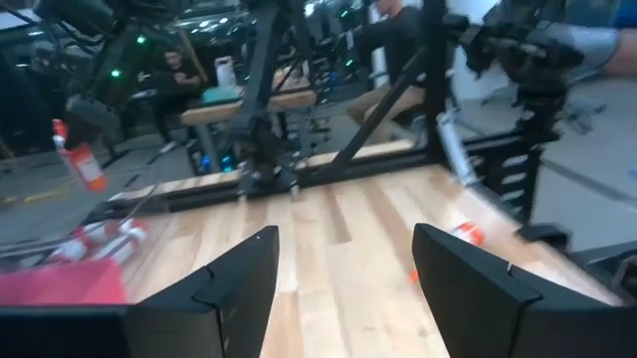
> Compute the depth of the spot at pixel x=193, y=167 in camera coordinates. (Unit: meters)
2.488 m
> So how much further back is the spot at pixel x=576, y=189 than the spot at pixel x=258, y=207, then? (Unit: meters)
1.551 m
> How far would I have to move to get from the spot at pixel x=126, y=15 to the spot at pixel x=576, y=189 in a straight line? (Unit: meters)
2.698 m
> What distance separates the spot at pixel x=230, y=123 from the camera? (Unit: meters)
0.631 m
> What is the depth value of the spot at pixel x=77, y=51? (Unit: meters)
0.417 m
> How far off is the spot at pixel x=284, y=305 from whoever took this picture? (Unit: meters)
0.387 m
> dist the spot at pixel x=193, y=167 to the spot at pixel x=284, y=305? (Unit: meters)
2.316 m
> is the camera less than 1.1 m away from the spot at pixel x=126, y=15
(Y/N)
Y
